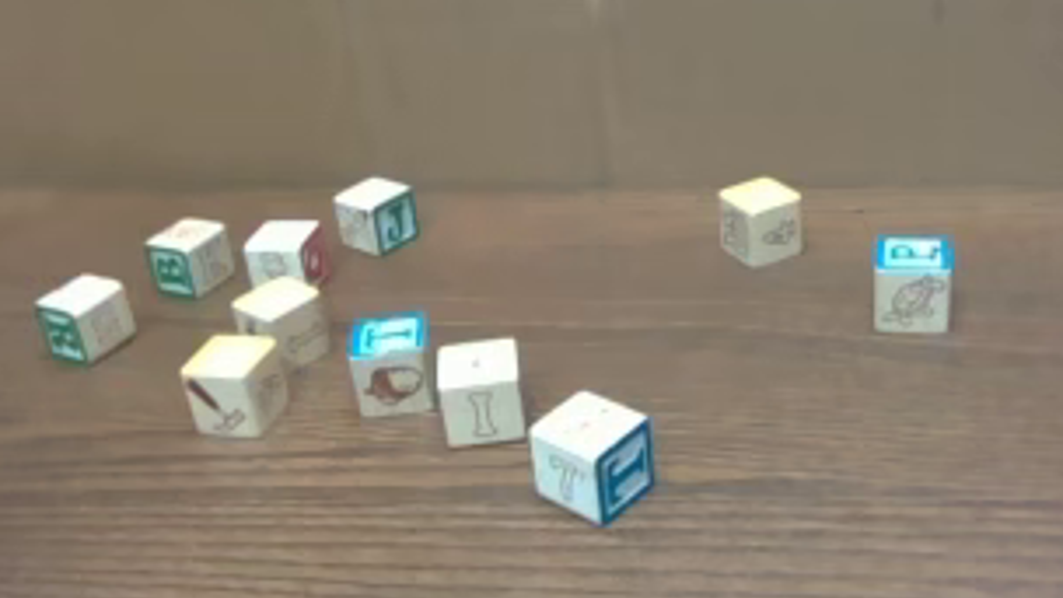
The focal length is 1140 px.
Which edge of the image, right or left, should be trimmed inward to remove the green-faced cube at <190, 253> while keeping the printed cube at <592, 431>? Left.
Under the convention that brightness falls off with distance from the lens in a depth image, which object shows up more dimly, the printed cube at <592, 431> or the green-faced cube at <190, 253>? The green-faced cube.
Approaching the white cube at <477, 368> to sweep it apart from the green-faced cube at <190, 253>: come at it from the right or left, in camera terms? Left.
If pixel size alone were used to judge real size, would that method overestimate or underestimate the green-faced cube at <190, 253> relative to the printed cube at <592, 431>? Underestimate.
